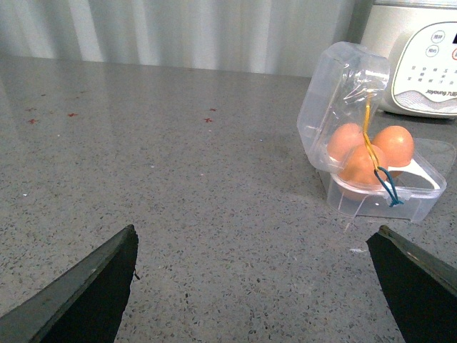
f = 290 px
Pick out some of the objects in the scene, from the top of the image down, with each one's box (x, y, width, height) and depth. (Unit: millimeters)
1. white rice cooker: [361, 0, 96, 118]; 425 mm
2. clear plastic container: [297, 42, 149, 180]; 217 mm
3. brown egg: [372, 126, 42, 41]; 281 mm
4. brown egg: [338, 144, 49, 45]; 247 mm

